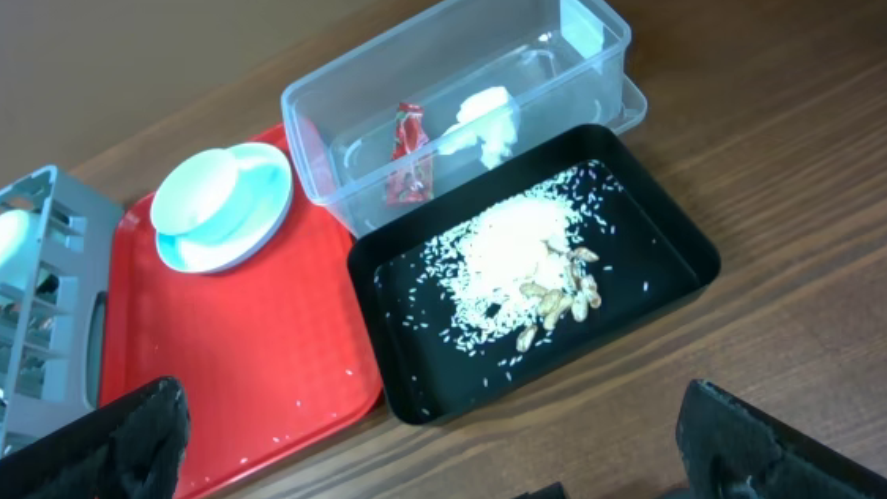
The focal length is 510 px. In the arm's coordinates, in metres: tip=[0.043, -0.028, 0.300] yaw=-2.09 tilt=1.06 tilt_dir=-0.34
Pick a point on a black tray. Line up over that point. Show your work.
Black tray: pixel (655, 250)
Spot straight below the gripper: below the picture
Gap right in the picture ≈ 0.094 m
Gap up in the picture ≈ 0.191 m
Picture right, in the arm's axes = (cos(yaw), sin(yaw)) = (cos(-2.09), sin(-2.09)) = (-0.496, -0.868)
Picture up, in the arm's axes = (-sin(yaw), cos(yaw)) = (0.868, -0.496)
Move = gap right × picture right + gap up × picture up = 0.094 × (-0.496, -0.868) + 0.191 × (0.868, -0.496) = (0.119, -0.176) m
Target = tip + move = (0.043, -0.028) + (0.119, -0.176) = (0.162, -0.204) m
Distance to move = √(0.119² + (-0.176)²) = 0.212 m
Lined up to begin with (within 0.02 m)? 0.212 ≥ 0.02, so no
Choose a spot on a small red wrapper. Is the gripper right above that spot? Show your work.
Small red wrapper: pixel (411, 182)
Spot straight below the gripper: below the picture
Gap right in the picture ≈ -0.100 m
Gap up in the picture ≈ 0.258 m
Picture right, in the arm's axes = (cos(yaw), sin(yaw)) = (cos(-2.09), sin(-2.09)) = (-0.496, -0.868)
Picture up, in the arm's axes = (-sin(yaw), cos(yaw)) = (0.868, -0.496)
Move = gap right × picture right + gap up × picture up = -0.100 × (-0.496, -0.868) + 0.258 × (0.868, -0.496) = (0.274, -0.041) m
Target = tip + move = (0.043, -0.028) + (0.274, -0.041) = (0.317, -0.069) m
Distance to move = √(0.274² + (-0.041)²) = 0.277 m
Lined up (within 0.02 m)? 0.277 ≥ 0.02, so no
